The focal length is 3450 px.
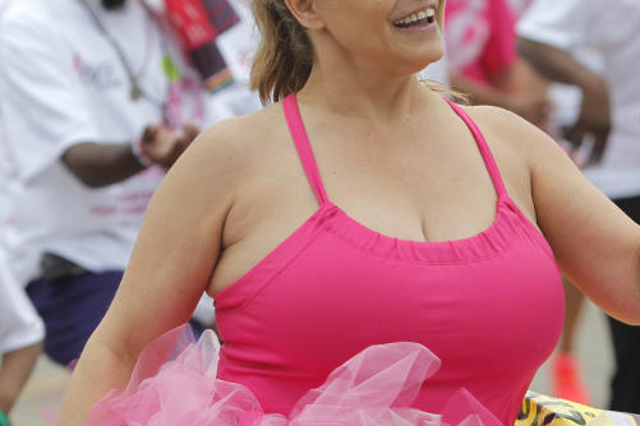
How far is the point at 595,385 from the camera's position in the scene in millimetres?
15754

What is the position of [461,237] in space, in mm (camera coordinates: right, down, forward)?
(248, 44, 6024)

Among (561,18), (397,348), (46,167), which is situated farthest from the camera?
(561,18)

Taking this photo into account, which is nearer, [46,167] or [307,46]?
[307,46]

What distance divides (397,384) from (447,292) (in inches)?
11.3

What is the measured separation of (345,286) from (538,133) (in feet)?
3.14

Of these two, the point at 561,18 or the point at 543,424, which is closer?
the point at 543,424

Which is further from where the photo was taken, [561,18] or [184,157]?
[561,18]

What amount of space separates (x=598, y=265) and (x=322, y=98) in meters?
0.60

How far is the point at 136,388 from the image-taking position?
6.03 metres

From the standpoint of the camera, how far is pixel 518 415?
6.36 m

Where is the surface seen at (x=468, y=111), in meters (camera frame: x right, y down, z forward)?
(0.28, -0.20, 6.62)

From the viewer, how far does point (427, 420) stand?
570cm

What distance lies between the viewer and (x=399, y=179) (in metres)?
6.18

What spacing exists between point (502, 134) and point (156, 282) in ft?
2.67

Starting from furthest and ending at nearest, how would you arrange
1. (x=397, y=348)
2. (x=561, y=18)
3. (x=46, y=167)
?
(x=561, y=18) → (x=46, y=167) → (x=397, y=348)

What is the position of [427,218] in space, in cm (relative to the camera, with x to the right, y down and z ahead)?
(19, 1, 609)

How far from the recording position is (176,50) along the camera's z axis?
32.8 feet

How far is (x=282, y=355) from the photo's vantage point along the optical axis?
590 centimetres

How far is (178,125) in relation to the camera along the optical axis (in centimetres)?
980

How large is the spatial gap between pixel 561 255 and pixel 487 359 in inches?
26.7

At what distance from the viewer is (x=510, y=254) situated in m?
6.01

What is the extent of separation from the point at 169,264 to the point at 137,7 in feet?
13.0
